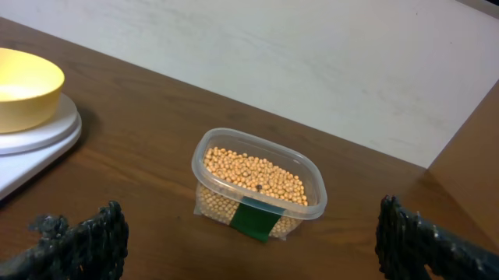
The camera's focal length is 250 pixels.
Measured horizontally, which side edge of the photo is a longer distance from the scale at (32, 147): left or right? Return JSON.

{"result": "right"}

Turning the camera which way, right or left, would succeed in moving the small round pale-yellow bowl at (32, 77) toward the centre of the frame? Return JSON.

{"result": "left"}

